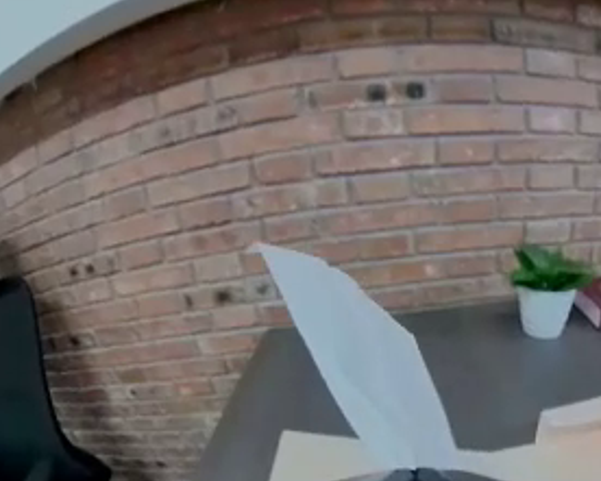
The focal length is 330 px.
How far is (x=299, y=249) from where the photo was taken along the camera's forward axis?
2.292ft

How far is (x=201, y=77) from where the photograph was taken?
66.4cm

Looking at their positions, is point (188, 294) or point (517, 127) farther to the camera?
point (188, 294)

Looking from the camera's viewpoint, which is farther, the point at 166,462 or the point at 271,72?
the point at 166,462

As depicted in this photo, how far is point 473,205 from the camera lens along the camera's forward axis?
0.607 meters

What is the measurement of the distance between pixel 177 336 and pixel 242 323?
0.594 feet

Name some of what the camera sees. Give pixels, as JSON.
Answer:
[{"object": "sheet", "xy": [356, 351]}]

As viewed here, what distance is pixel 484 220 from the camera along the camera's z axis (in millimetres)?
607

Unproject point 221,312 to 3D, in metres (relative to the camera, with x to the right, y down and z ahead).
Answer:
(-0.185, 0.158, 0.767)

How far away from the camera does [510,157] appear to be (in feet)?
1.875

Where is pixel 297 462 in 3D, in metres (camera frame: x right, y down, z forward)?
(-0.015, 0.205, 0.271)

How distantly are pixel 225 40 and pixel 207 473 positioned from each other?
0.726 metres

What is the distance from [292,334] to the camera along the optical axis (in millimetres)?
692

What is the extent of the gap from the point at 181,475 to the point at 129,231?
0.790m

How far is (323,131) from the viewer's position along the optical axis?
64.1 cm

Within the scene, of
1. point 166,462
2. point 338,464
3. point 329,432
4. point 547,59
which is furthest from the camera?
point 166,462

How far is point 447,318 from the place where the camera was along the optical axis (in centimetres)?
60.2

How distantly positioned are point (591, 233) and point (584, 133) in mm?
228
